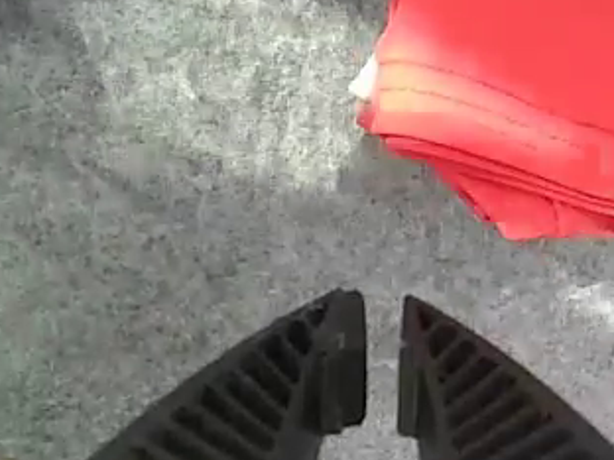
Estimate how far from the lens the point at 201,148 is. Roughly is fine.
=> 10 in
Need depth of the point at 496,191 from the camera. Roughly is fine.
=> 9 in
Find the depth of the point at 313,378. Roughly is fine.
=> 5 in
Compute the norm of the vector from the point at 382,272 to the point at 506,10. Roughly is fine.
=> 4 in
Range to the point at 382,272? Roughly is fine.
=> 11 in
What's the straight distance from the point at 75,197 over to the point at 22,276? Roughly is fine.
=> 1 in
Tell me the distance between the camera and the point at 22,276. Roughly is fine.
=> 10 in
What is the true 3D distance from the point at 496,191 to the point at 313,378? Roughly is fine.
=> 5 in
